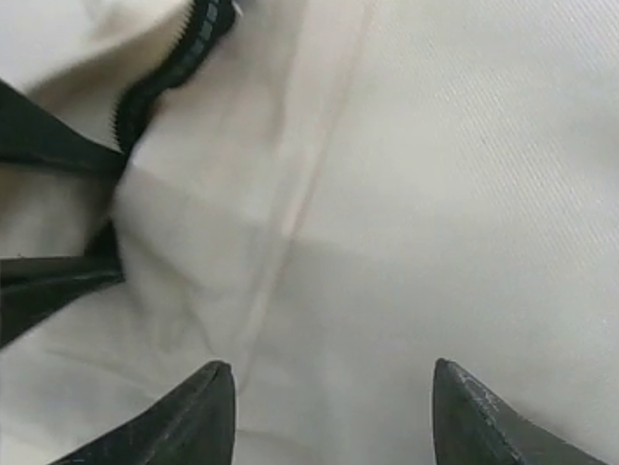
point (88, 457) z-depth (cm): 9.1
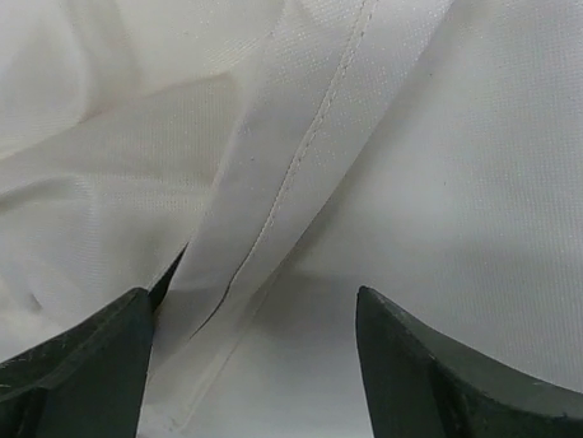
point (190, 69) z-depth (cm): 16.1
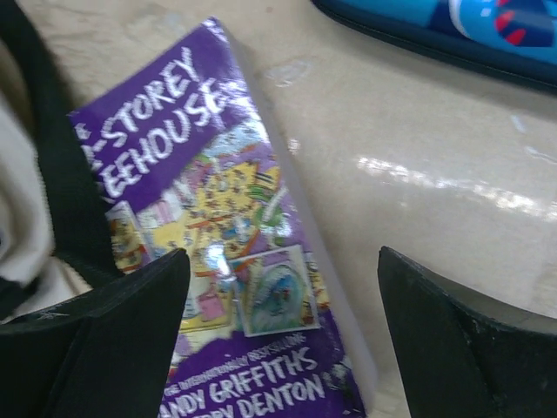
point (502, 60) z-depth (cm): 13.4
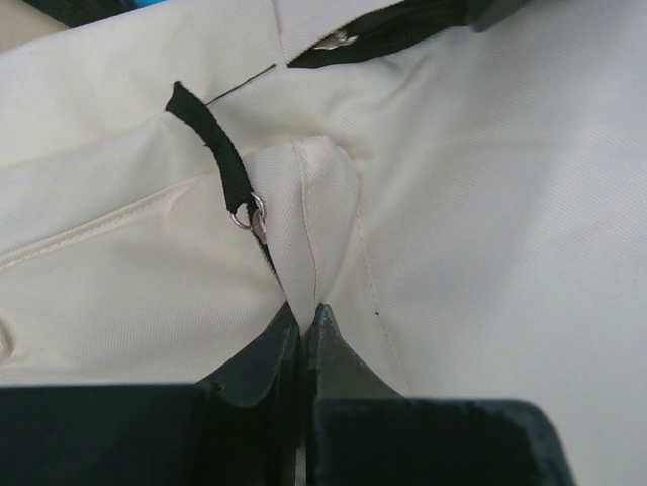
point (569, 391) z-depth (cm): 16.2
